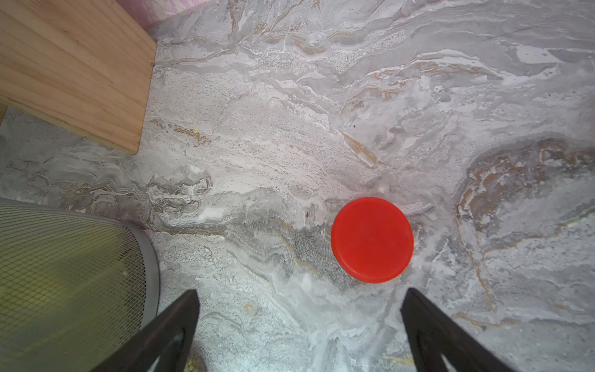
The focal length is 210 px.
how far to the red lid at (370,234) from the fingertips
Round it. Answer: 10 cm
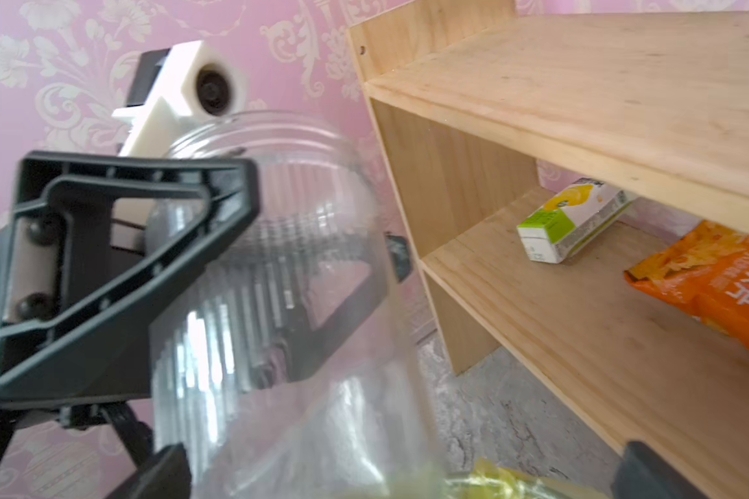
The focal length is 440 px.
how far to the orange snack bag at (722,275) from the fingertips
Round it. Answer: 36 cm
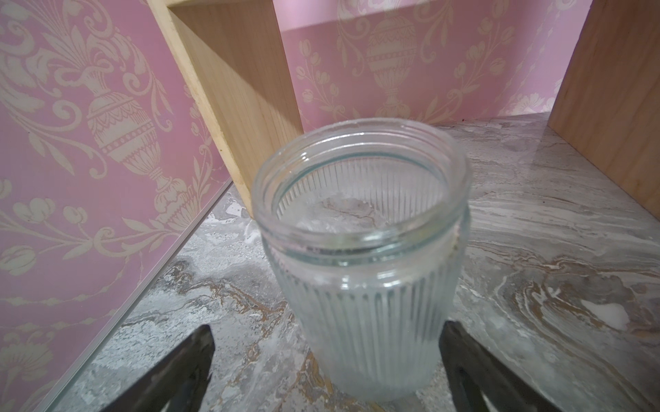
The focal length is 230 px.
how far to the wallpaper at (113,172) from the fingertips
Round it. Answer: 34 cm
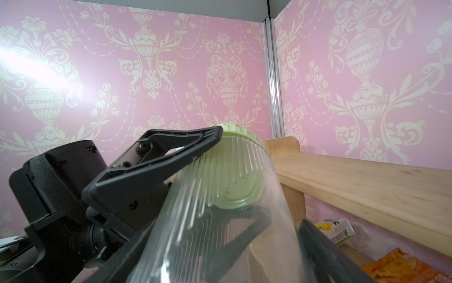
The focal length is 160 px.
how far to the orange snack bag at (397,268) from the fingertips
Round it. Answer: 39 cm
